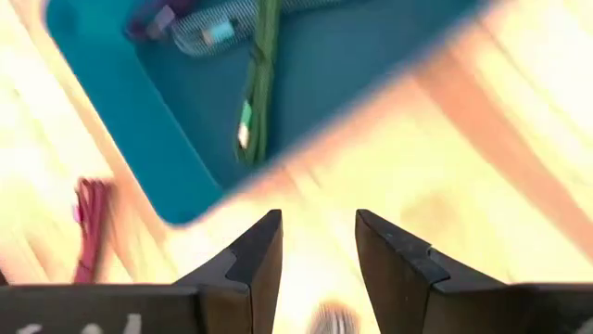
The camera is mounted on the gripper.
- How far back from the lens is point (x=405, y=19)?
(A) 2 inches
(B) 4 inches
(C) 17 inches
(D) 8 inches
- D
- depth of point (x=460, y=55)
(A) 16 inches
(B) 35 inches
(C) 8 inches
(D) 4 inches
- C
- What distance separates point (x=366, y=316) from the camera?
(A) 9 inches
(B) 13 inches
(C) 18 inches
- A
